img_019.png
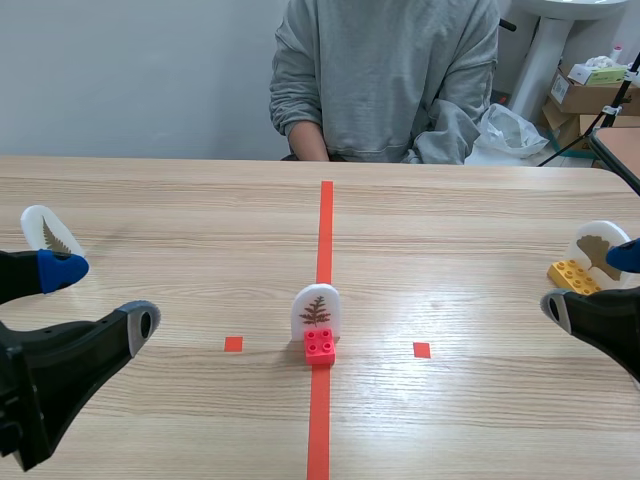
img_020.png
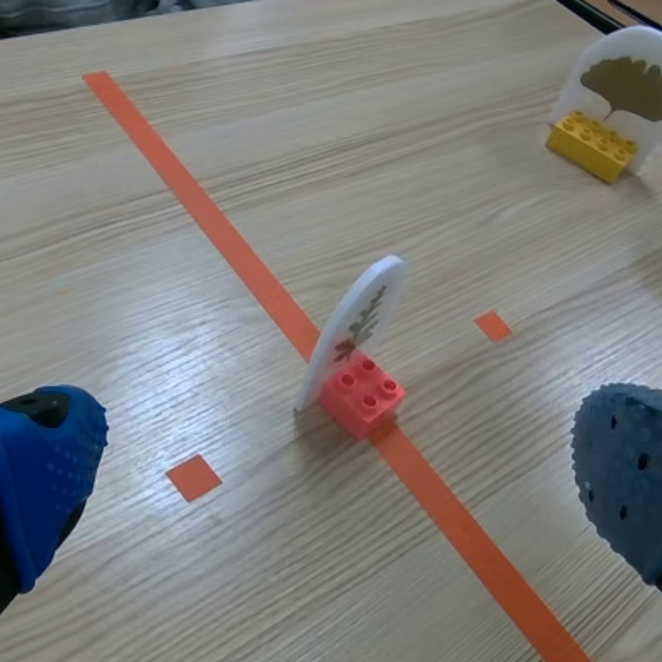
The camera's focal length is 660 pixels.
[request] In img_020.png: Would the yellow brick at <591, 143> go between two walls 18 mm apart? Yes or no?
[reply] no
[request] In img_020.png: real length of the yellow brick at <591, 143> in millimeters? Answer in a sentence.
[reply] The longest visible dimension of the yellow brick at <591, 143> is 66 mm.
